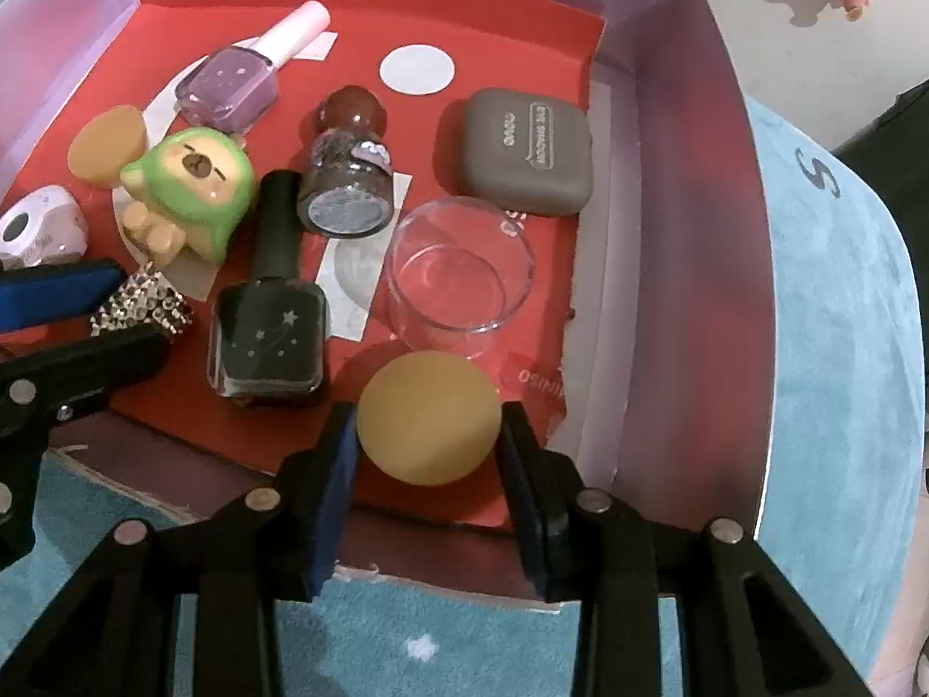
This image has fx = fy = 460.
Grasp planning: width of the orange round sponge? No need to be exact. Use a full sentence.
A gripper closing on the orange round sponge needs an opening of about 4 cm.
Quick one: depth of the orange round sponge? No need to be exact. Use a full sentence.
Relative to the camera, the orange round sponge sits at a depth of 11 cm.
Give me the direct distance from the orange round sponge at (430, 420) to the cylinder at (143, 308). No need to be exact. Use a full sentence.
The 3D distance between the orange round sponge and the cylinder comes to 9 cm.
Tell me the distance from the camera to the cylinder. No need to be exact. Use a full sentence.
The z-distance from the camera to the cylinder is 12 cm.
